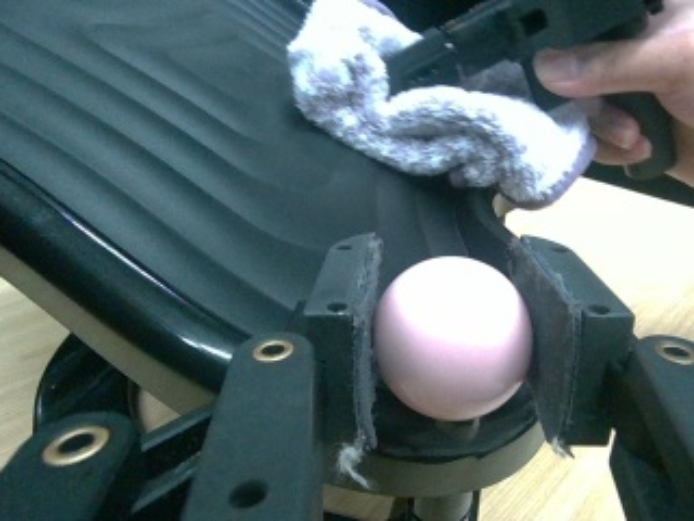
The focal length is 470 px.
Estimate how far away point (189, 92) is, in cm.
17.9
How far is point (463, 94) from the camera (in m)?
0.193
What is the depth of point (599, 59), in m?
0.188
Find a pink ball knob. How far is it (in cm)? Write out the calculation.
Pixel: (454, 335)
Edges: (452, 257), (452, 420)
Size in pixels = 420 - 257 = 163 px
Physical size: about 3.2 cm
Distance = focal length * physical size / size in pixels = 470 * 3.2 / 163 = 9.2 cm
